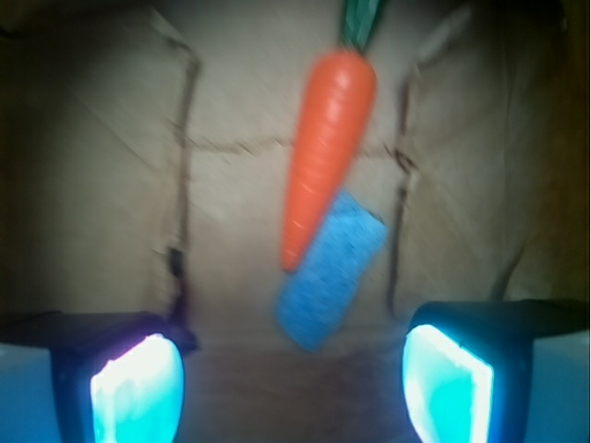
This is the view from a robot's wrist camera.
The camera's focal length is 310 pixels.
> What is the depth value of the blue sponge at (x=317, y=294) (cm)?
13.1 centimeters
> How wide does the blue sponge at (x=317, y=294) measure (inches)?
1.0 inches
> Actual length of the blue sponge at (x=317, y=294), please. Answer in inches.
2.5 inches
